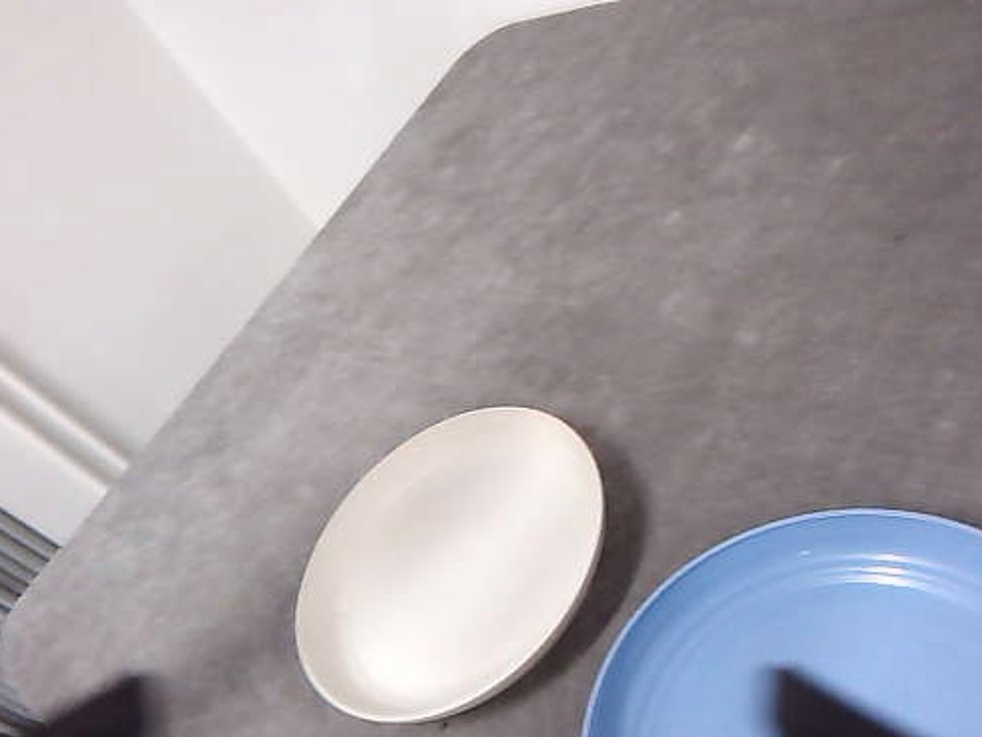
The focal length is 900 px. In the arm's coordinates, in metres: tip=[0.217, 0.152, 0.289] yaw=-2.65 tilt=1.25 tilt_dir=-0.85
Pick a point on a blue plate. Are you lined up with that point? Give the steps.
Blue plate: pixel (902, 653)
Where the gripper would land if lowered straight down: below the picture
Offset right in the picture ≈ 0.041 m
Offset up in the picture ≈ 0.138 m
Picture right, in the arm's axes = (cos(yaw), sin(yaw)) = (cos(-2.65), sin(-2.65)) = (-0.882, -0.472)
Picture up, in the arm's axes = (-sin(yaw), cos(yaw)) = (0.472, -0.882)
Move = offset right × picture right + offset up × picture up = 0.041 × (-0.882, -0.472) + 0.138 × (0.472, -0.882) = (0.029, -0.141) m
New position = tip + move = (0.217, 0.152) + (0.029, -0.141) = (0.246, 0.011) m
Distance to move = √(0.029² + (-0.141)²) = 0.144 m
Lined up (within 0.02 m)? 0.144 ≥ 0.02, so no
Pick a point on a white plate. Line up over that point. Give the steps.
White plate: pixel (450, 561)
Where the gripper would land if lowered straight down: below the picture
Offset right in the picture ≈ -0.161 m
Offset up in the picture ≈ 0.270 m
Picture right, in the arm's axes = (cos(yaw), sin(yaw)) = (cos(-2.65), sin(-2.65)) = (-0.882, -0.472)
Picture up, in the arm's axes = (-sin(yaw), cos(yaw)) = (0.472, -0.882)
Move = offset right × picture right + offset up × picture up = -0.161 × (-0.882, -0.472) + 0.270 × (0.472, -0.882) = (0.269, -0.162) m
New position = tip + move = (0.217, 0.152) + (0.269, -0.162) = (0.486, -0.010) m
Distance to move = √(0.269² + (-0.162)²) = 0.314 m
Lined up to begin with (within 0.02 m)? 0.314 ≥ 0.02, so no
